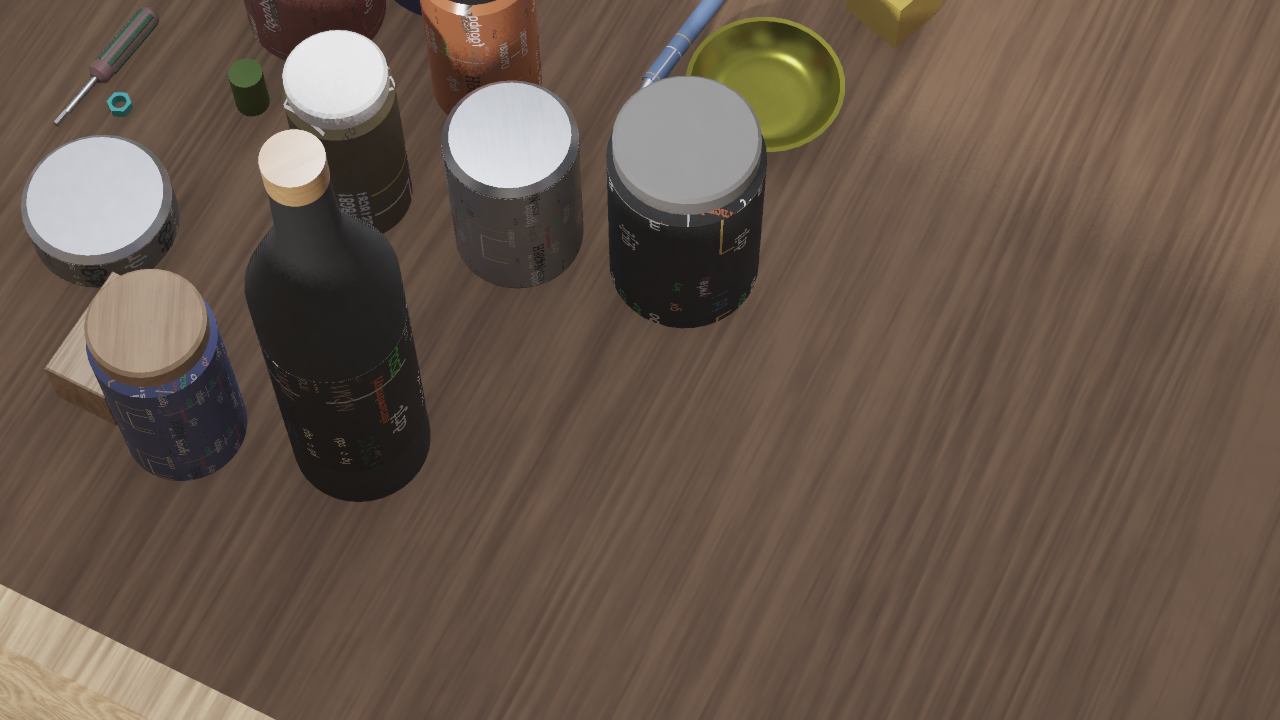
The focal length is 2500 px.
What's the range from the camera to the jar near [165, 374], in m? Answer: Roughly 1.3 m from the viewpoint.
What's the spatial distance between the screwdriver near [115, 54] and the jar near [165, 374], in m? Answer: My estimate is 0.3 m.
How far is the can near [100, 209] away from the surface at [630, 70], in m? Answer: Approximately 0.3 m.
